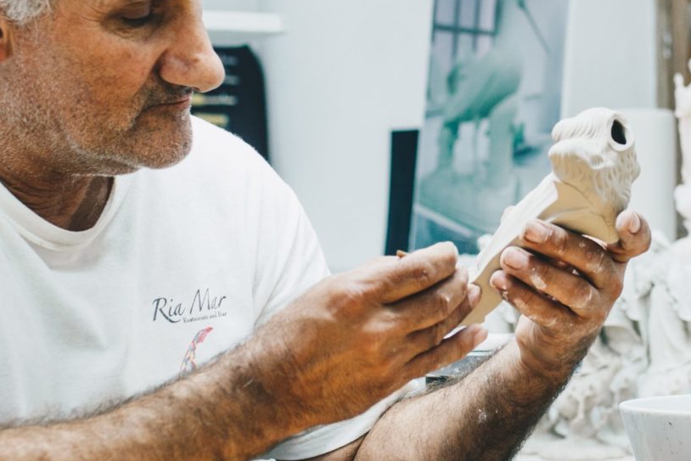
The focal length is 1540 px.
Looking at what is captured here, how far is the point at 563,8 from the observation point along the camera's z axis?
3.02 m

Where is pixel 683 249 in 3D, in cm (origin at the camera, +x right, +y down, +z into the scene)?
(54, 3, 245)

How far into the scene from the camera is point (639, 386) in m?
2.12

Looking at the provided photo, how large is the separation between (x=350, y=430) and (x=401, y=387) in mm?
253

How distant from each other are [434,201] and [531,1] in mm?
500

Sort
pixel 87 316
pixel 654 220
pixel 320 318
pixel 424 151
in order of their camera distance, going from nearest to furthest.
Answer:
pixel 320 318 < pixel 87 316 < pixel 654 220 < pixel 424 151

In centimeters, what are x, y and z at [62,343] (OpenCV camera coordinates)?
(-25, 10, 140)

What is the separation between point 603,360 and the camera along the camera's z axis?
7.00 ft

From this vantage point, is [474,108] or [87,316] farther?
[474,108]

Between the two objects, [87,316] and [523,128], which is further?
[523,128]

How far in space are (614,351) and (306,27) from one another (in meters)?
2.37

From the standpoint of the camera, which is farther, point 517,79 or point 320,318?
point 517,79

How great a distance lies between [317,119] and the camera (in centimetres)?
429

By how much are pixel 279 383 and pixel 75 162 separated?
324mm

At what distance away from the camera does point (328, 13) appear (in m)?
4.22

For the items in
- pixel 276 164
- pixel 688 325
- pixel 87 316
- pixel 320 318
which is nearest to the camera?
pixel 320 318

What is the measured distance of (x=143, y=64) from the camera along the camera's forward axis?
1345 millimetres

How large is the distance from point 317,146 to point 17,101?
294cm

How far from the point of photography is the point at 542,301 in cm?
129

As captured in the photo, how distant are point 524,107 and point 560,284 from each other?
186 cm

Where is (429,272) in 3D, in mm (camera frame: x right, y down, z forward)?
(65, 33, 1200)

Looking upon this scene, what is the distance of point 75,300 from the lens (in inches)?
55.1

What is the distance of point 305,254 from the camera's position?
164 centimetres
